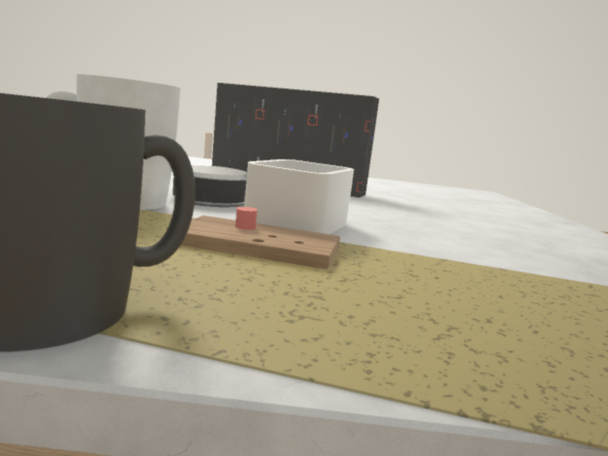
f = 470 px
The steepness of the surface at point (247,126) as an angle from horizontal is 90 deg.
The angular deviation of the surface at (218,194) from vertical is 0 deg.
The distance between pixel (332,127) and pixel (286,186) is 31 cm.
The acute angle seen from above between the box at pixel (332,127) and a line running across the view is 22 deg.
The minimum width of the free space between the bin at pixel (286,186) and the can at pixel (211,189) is 4 cm.
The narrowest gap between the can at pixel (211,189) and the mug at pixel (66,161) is 24 cm.
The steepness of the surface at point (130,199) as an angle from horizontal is 88 deg.
